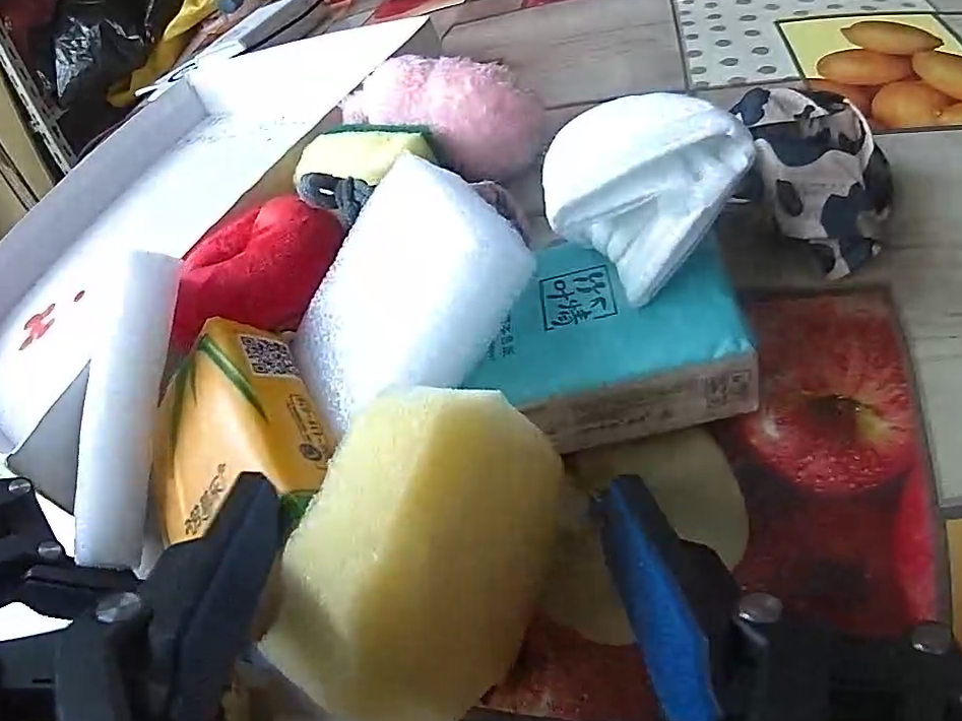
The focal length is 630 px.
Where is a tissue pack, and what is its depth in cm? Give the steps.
Location: (596, 369)
Edges: (475, 367), (740, 310)
Span in pixels = sqrt((740 - 475)**2 + (367 - 310)**2) = 271 px
Real span ~ 6.2 cm
Distance = focal length * real span / span in pixels = 630 * 6.2 / 271 = 14.4 cm
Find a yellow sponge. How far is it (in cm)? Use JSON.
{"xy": [415, 566], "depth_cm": 8.9}
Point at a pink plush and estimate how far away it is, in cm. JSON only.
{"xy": [484, 121], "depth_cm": 21.7}
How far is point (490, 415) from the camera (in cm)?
10.0
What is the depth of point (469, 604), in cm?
9.6
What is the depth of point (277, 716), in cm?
12.9
